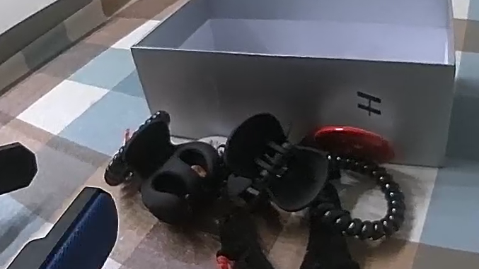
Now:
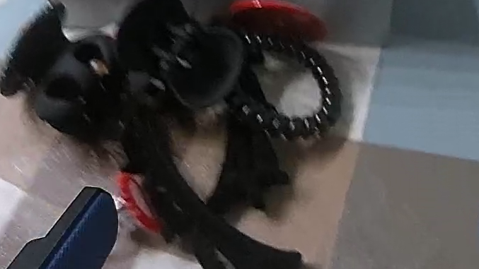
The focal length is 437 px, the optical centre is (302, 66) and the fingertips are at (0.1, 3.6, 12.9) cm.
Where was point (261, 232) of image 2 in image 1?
out of view
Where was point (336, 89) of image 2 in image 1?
[400, 201]
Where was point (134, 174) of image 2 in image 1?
[229, 258]
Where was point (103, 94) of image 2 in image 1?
[203, 194]
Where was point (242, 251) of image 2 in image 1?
out of view
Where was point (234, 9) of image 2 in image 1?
[319, 133]
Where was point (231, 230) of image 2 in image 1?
out of view
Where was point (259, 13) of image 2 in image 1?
[339, 137]
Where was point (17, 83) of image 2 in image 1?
[123, 175]
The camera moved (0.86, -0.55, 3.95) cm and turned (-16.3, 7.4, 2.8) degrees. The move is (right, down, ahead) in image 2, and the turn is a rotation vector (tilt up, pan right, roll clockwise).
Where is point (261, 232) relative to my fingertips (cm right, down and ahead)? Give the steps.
In image 1: out of view, so can't triangulate
Depth by eye ≈ 14.2 cm
Right of the camera ≈ -1.4 cm
Down from the camera ≈ 5.7 cm
From the fingertips = (right, down, depth) − fingertips = (-1.4, 5.7, 14.2) − (0.1, 3.6, 12.9) = (-1.5, 2.1, 1.3) cm
Between the fingers? no
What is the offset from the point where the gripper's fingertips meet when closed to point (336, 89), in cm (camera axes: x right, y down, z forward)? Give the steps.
In image 1: (400, 201)
Lens distortion: too large to triangulate
Depth by eye ≈ 17.3 cm
Right of the camera = (x − centre x) × depth / focal length = (336 − 302) × 17.3 / 437 = 1.3 cm
Down from the camera = (y − centre y) × depth / focal length = (89 − 66) × 17.3 / 437 = 0.9 cm
From the fingertips = (right, down, depth) − fingertips = (1.3, 0.9, 17.3) − (0.1, 3.6, 12.9) = (1.2, -2.7, 4.4) cm
Between the fingers? no
